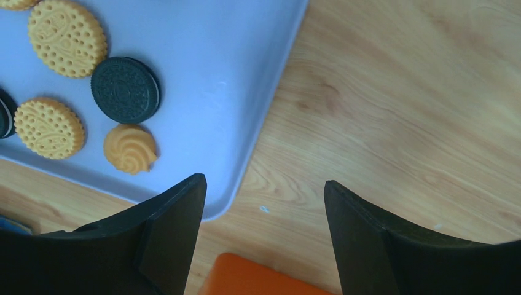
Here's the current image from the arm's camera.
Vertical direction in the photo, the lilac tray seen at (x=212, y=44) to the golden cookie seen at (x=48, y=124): down.
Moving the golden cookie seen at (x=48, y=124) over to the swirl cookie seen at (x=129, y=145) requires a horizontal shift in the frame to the right.
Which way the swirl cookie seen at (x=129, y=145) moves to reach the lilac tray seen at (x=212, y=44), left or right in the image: right.
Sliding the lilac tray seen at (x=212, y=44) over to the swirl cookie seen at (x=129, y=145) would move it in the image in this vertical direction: down.
